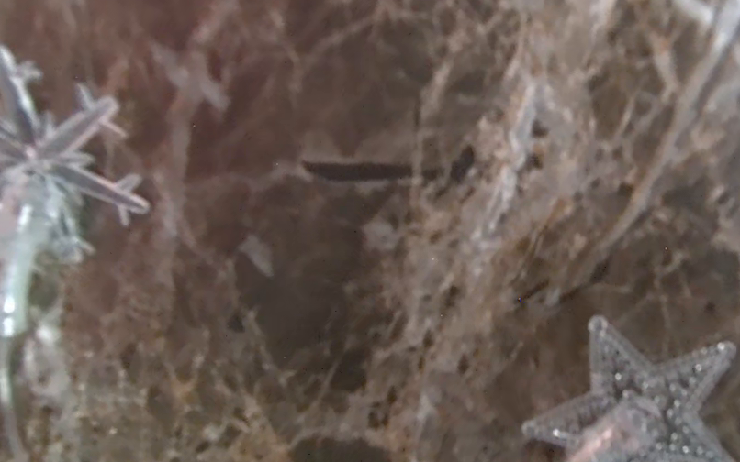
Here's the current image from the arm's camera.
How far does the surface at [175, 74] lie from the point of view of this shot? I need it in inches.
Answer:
4.0 in
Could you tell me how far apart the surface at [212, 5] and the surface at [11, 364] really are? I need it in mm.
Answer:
75 mm
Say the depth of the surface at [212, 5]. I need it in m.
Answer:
0.097 m
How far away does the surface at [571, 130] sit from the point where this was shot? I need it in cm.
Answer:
7.9 cm
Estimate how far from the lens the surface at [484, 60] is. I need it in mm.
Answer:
82 mm
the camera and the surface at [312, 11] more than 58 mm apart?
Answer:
yes
